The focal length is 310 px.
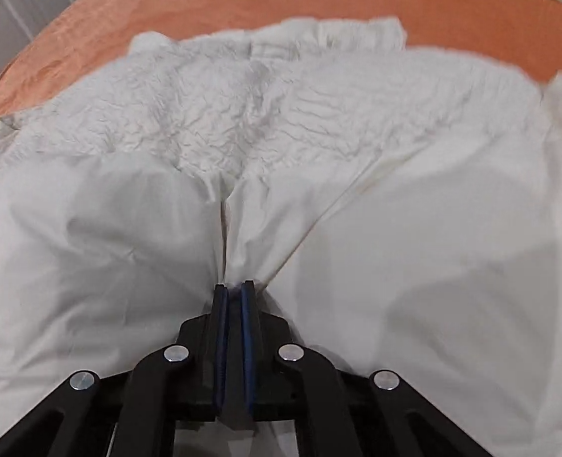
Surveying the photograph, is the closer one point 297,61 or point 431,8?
point 297,61

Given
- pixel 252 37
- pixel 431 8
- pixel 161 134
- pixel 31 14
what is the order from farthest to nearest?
pixel 31 14
pixel 431 8
pixel 252 37
pixel 161 134

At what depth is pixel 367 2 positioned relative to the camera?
0.975ft

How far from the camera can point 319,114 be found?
5.97 inches

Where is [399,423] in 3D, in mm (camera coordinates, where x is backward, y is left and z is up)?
(-54, -28, -42)

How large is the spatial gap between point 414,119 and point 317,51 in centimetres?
9.3

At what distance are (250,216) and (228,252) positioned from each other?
18 mm

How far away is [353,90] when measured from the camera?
0.16 metres

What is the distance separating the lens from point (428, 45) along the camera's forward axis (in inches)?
9.73

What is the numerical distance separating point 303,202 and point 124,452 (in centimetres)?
11.1

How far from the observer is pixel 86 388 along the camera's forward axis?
5.6 centimetres

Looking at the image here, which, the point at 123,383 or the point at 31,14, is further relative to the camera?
the point at 31,14

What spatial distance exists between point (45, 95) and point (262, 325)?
43.0cm

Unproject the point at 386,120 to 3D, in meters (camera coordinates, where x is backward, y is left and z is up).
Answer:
(-0.143, -0.055, 0.053)

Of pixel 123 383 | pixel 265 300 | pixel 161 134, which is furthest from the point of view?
pixel 161 134

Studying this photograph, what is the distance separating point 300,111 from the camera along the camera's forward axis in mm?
154

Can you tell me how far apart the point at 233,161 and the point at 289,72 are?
0.08 meters

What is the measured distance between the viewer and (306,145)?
145 millimetres

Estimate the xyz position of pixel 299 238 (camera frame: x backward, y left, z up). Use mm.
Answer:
(-125, -8, -4)

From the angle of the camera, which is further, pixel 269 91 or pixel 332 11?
pixel 332 11

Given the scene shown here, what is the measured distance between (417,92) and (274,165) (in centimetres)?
9.3

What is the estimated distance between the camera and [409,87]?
150 millimetres

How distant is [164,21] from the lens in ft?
1.11
